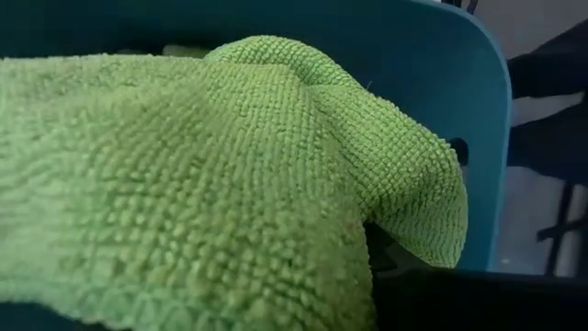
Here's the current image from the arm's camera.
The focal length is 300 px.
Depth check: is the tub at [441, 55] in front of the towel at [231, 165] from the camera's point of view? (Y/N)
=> N
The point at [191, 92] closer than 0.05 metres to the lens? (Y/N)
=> N
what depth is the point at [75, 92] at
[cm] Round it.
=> About 7 centimetres
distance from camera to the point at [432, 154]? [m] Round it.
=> About 0.09 metres
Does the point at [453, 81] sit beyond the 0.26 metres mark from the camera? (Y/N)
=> N
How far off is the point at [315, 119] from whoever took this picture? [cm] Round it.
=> About 8 centimetres
